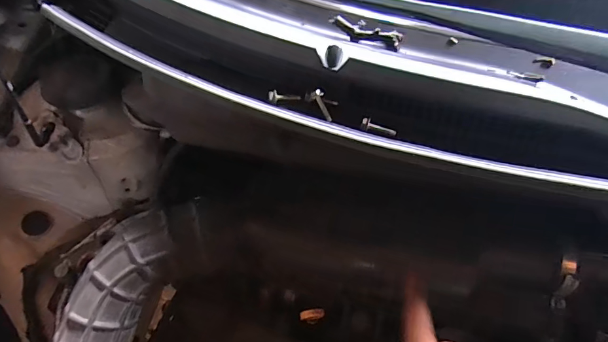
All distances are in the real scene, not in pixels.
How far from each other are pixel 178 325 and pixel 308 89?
29.0 cm

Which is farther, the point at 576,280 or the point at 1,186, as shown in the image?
the point at 1,186

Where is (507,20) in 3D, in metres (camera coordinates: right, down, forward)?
(0.175, -0.129, 0.343)

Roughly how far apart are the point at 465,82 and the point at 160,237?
1.043 ft

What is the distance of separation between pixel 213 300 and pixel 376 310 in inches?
7.04

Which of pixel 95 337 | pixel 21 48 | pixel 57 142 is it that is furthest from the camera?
pixel 21 48

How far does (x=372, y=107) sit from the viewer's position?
14.44 inches

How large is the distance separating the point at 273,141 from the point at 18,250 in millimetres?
379

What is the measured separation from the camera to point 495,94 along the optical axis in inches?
14.18

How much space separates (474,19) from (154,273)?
37.6cm

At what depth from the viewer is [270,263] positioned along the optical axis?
0.41m

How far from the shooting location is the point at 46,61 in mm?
511

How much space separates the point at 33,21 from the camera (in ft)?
1.76

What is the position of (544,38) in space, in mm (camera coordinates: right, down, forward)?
(200, -111, 333)

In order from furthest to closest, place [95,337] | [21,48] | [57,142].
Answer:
1. [21,48]
2. [57,142]
3. [95,337]

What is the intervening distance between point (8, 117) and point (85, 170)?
11.8 centimetres

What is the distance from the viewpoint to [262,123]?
39.2 centimetres

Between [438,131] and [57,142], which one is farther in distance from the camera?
[57,142]

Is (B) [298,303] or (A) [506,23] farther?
(B) [298,303]

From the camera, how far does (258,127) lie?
0.39 m

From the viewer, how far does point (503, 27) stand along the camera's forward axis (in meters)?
0.35

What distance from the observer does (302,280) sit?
419mm

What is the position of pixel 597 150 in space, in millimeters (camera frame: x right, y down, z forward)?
(252, -18, 347)
